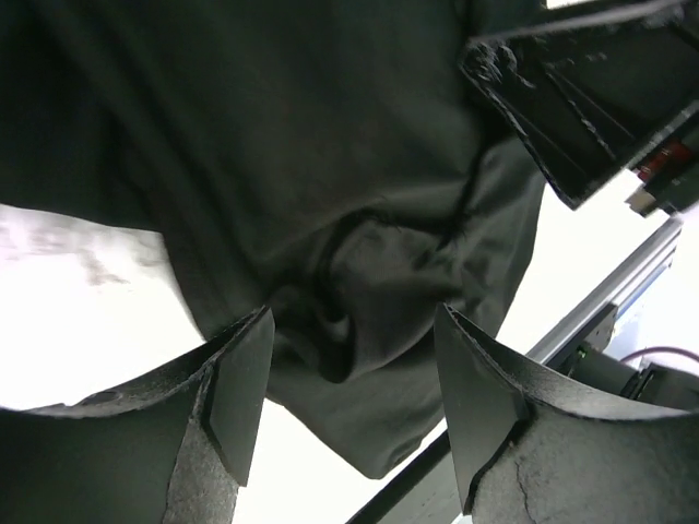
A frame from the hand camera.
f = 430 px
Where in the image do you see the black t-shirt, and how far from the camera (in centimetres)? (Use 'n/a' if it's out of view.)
(371, 262), 21 cm
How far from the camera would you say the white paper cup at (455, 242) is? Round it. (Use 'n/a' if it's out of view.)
n/a
